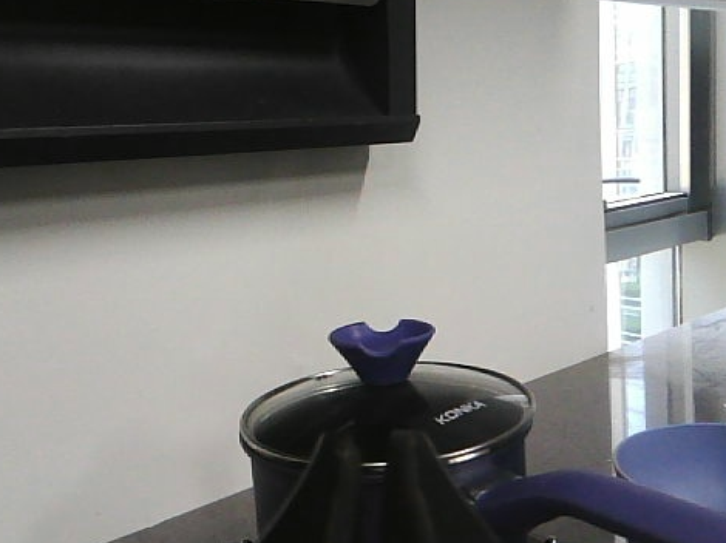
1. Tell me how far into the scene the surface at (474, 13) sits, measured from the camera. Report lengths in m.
0.807
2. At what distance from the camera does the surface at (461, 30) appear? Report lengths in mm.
797
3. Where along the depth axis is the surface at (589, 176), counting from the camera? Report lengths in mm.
952
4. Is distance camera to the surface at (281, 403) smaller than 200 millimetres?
no
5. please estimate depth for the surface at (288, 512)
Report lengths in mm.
85
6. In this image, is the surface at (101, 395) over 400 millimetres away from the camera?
yes
